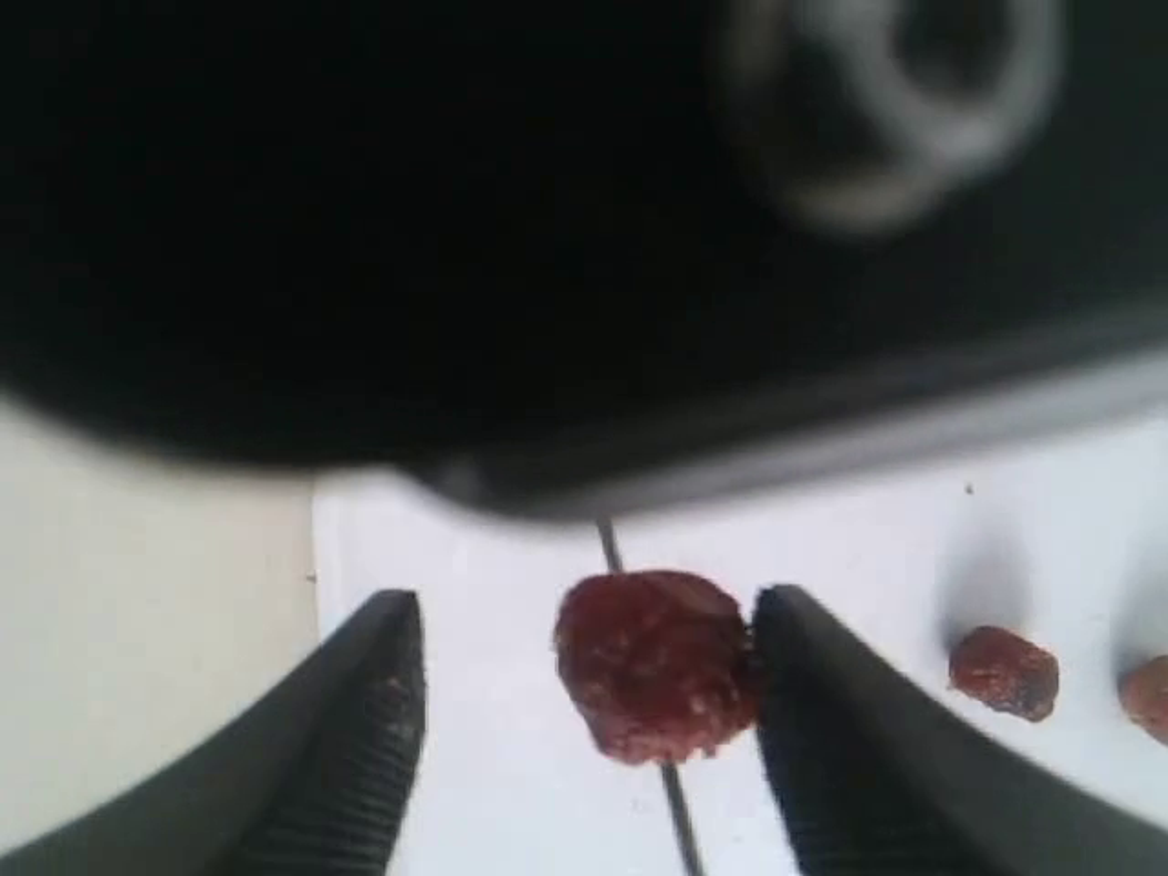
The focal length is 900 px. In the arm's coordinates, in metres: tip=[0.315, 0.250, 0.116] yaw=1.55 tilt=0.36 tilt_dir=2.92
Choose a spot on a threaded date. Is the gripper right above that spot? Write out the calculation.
Threaded date: pixel (656, 661)
Spot straight below the gripper: (588, 643)
Error right in the image ~ 0.009 m
Error up in the image ~ -0.002 m
Image right, in the arm's axes = (cos(yaw), sin(yaw)) = (cos(1.55), sin(1.55)) = (0.021, 1.000)
Image up, in the arm's axes = (-sin(yaw), cos(yaw)) = (-1.000, 0.021)
Move = error right * image right + error up * image up = 0.009 * (0.021, 1.000) + (-0.002) * (-1.000, 0.021) = (0.002, 0.009) m
Target = tip + move = (0.315, 0.250) + (0.002, 0.009) = (0.317, 0.259) m
Distance to move = sqrt(0.002**2 + 0.009**2) = 0.009 m
Lined up (within 0.02 m)? 0.009 < 0.02, so yes
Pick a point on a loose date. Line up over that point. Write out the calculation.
Loose date: pixel (1006, 668)
Spot straight below the gripper: (588, 643)
Error right in the image ~ 0.123 m
Error up in the image ~ -0.036 m
Image right, in the arm's axes = (cos(yaw), sin(yaw)) = (cos(1.55), sin(1.55)) = (0.021, 1.000)
Image up, in the arm's axes = (-sin(yaw), cos(yaw)) = (-1.000, 0.021)
Move = error right * image right + error up * image up = 0.123 * (0.021, 1.000) + (-0.036) * (-1.000, 0.021) = (0.039, 0.122) m
Target = tip + move = (0.315, 0.250) + (0.039, 0.122) = (0.354, 0.372) m
Distance to move = sqrt(0.039**2 + 0.122**2) = 0.128 m
Lined up before the move (within 0.02 m)? 0.128 >= 0.02, so no
